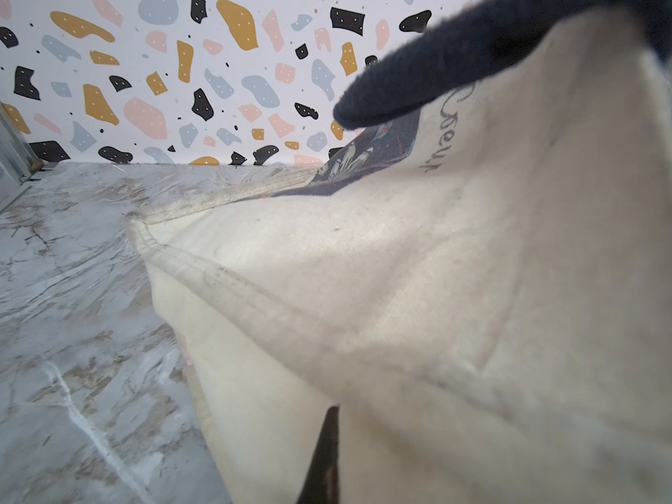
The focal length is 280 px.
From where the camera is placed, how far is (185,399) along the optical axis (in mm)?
225

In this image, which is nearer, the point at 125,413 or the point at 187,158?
the point at 125,413

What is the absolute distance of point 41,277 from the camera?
30.2 cm

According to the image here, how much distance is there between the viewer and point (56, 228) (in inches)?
14.01

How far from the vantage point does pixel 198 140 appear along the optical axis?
50.5 cm

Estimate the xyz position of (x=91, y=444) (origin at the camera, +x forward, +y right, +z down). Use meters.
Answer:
(0.201, -0.170, 0.125)

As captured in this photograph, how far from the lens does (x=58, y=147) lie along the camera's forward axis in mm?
478

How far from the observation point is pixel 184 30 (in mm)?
415

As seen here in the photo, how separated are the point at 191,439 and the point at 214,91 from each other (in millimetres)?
453

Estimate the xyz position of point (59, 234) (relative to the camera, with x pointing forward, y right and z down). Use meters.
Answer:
(0.348, -0.322, -0.018)

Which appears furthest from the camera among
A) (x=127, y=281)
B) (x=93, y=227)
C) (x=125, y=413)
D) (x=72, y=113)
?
(x=72, y=113)

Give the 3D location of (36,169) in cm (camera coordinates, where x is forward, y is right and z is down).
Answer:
(44.9, -44.3, -11.5)

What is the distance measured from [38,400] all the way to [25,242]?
204 millimetres

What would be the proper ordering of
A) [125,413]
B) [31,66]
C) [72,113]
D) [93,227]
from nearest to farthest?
[125,413] < [93,227] < [31,66] < [72,113]

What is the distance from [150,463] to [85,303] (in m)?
0.17

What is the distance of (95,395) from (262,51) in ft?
1.47

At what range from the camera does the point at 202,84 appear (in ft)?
1.50

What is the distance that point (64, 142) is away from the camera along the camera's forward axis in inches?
18.72

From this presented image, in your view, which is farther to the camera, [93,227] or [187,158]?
[187,158]

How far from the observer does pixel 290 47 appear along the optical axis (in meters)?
0.44

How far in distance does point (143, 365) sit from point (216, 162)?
377mm

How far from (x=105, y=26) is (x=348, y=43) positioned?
328mm

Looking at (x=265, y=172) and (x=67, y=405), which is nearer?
(x=67, y=405)
